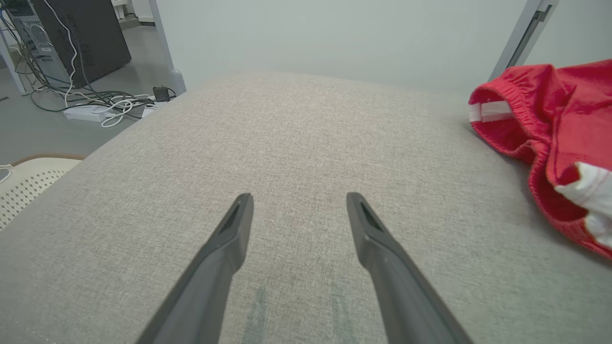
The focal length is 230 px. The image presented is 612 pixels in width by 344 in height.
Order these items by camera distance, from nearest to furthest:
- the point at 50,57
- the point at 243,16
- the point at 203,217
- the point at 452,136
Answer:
the point at 203,217 → the point at 452,136 → the point at 243,16 → the point at 50,57

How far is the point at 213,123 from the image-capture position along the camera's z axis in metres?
0.282

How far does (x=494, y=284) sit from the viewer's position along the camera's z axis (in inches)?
5.86

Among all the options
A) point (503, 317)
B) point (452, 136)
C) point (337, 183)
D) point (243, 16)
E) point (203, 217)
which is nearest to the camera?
point (503, 317)

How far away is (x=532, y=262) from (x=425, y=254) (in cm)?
7.6

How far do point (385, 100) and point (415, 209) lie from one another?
210mm

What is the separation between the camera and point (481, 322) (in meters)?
0.136

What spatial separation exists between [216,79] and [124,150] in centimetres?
23.1

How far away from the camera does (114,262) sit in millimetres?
162

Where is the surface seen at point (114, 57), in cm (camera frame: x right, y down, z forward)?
(-118.5, -79.3, 140.9)

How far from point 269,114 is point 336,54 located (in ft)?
1.593

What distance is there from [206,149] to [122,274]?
0.433ft

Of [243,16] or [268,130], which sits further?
[243,16]

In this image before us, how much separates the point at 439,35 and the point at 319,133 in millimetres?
559

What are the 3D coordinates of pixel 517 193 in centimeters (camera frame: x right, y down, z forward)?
(18.6, 0.9, 20.0)

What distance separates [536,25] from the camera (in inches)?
20.73

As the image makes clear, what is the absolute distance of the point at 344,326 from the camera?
0.450 feet

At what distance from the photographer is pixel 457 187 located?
0.671ft

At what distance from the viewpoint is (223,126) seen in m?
0.276

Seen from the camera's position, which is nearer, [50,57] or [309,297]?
[309,297]

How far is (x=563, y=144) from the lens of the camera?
0.181m

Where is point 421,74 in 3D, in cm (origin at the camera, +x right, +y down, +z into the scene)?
(32.6, -30.8, 64.9)
